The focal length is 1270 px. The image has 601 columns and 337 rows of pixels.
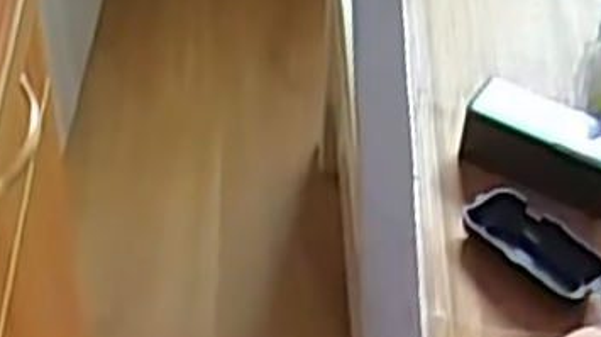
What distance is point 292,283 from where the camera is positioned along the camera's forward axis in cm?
142.2

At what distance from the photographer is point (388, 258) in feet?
2.982

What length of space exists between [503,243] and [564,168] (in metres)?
0.079

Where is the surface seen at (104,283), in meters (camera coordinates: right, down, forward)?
(-0.197, 0.116, 1.288)

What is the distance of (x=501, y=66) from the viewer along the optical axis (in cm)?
101.3

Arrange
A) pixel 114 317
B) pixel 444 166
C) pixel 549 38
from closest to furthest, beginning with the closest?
pixel 444 166
pixel 549 38
pixel 114 317

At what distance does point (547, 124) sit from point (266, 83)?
0.706 metres

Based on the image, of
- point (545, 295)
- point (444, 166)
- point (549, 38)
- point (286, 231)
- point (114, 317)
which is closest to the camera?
point (545, 295)

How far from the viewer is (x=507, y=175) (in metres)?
0.933

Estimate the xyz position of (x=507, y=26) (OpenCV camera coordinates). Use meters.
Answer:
(0.175, -0.121, 1.068)

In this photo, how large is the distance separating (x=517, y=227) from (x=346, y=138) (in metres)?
0.450

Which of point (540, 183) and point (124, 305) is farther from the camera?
point (124, 305)

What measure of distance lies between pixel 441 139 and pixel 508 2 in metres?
0.184

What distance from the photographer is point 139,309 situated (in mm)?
1316

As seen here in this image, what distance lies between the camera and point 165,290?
132.8 centimetres

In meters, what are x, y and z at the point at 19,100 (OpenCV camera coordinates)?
(-0.146, -0.035, 0.676)

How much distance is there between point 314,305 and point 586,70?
0.567m

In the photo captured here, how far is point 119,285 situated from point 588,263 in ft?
1.887

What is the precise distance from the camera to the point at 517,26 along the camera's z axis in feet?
3.526

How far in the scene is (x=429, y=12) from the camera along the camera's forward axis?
1040mm

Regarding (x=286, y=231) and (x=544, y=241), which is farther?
(x=286, y=231)

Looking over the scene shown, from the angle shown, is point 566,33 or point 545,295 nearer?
point 545,295

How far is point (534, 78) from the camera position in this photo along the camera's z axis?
1010 mm
